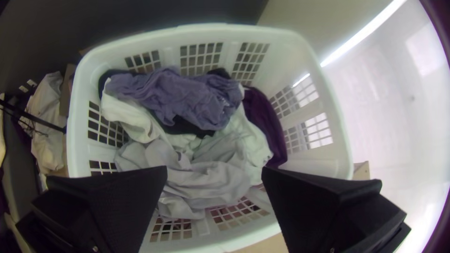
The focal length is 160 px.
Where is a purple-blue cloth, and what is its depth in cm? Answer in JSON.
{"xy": [182, 96], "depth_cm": 35.9}
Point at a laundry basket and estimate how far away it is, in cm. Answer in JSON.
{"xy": [309, 61], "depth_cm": 34.7}
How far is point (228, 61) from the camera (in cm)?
41.2
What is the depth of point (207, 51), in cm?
36.3
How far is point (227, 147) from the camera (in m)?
0.40
